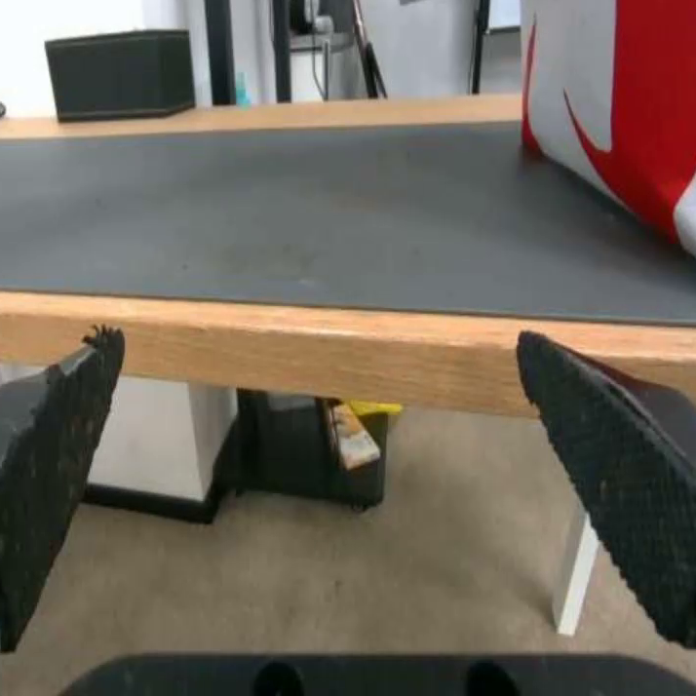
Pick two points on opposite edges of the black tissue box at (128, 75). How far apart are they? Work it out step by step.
Actual span ~ 22.2 cm
Edge pixels: (52, 82), (191, 70)
Apparent span = sqrt((191 - 52)**2 + (82 - 70)**2) = 140 px
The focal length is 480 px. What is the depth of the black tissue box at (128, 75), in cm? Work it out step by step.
Distance from the camera = focal length * actual span / apparent span = 480 * 22.2 / 140 = 76.1 cm
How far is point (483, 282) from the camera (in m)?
0.245
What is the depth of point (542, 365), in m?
0.118
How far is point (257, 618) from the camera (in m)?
0.998
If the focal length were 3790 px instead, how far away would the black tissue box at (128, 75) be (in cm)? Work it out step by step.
Distance from the camera = focal length * actual span / apparent span = 3790 * 22.2 / 140 = 601.0 cm
